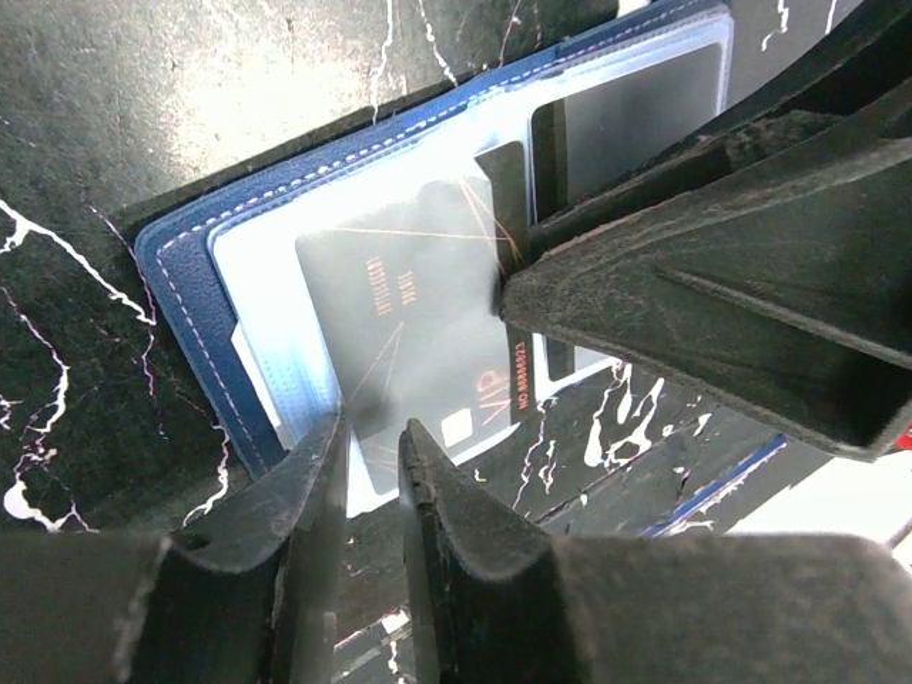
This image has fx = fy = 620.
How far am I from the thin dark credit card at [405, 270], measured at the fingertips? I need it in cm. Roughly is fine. The gap is 4 centimeters.
